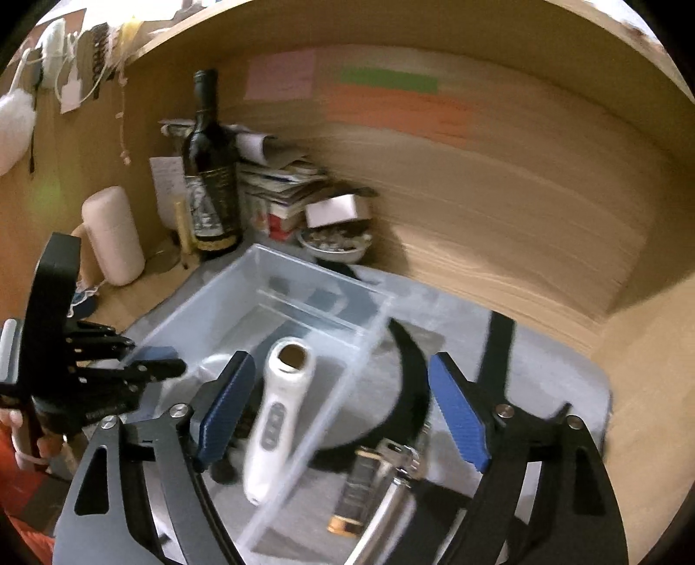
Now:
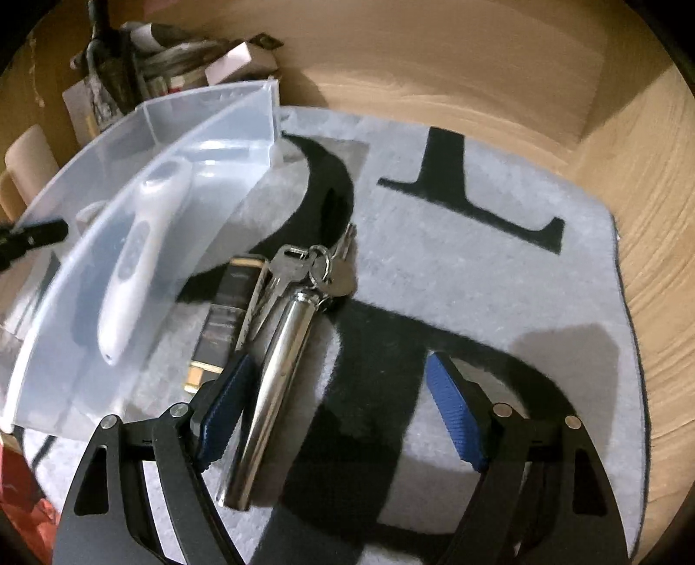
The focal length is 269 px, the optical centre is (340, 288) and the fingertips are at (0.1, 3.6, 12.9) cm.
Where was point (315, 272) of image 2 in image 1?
[406, 463]
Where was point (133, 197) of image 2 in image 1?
[266, 373]
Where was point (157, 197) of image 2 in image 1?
[292, 385]
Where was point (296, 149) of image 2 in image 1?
[390, 336]
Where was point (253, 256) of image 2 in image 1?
[370, 450]
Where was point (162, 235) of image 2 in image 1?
[295, 416]
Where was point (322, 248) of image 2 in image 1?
[411, 448]
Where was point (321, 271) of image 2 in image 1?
[409, 462]
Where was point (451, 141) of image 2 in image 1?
[504, 330]
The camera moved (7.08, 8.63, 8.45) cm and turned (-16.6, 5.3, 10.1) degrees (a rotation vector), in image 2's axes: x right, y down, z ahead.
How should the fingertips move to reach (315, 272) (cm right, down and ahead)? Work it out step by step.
Match in image 1: (406, 463)
Lens distortion: too large to triangulate
Estimated depth ≈ 14.0 cm
Right of the camera = (x − centre x) × depth / focal length = (315 − 340) × 14.0 / 269 = -1.3 cm
Down from the camera = (y − centre y) × depth / focal length = (272 − 288) × 14.0 / 269 = -0.8 cm
Offset = (right, down, depth) − fingertips = (-1.3, -0.8, 14.0) − (0.1, 3.6, 12.9) = (-1.4, -4.4, 1.1) cm
Between the fingers? no
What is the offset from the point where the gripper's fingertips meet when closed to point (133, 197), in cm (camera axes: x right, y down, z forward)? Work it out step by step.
Match in image 1: (266, 373)
Lens distortion: too large to triangulate
Estimated depth ≈ 14.1 cm
Right of the camera ≈ -14.8 cm
Down from the camera ≈ -6.5 cm
Offset = (right, down, depth) − fingertips = (-14.8, -6.5, 14.1) − (0.1, 3.6, 12.9) = (-14.9, -10.1, 1.2) cm
Between the fingers? no
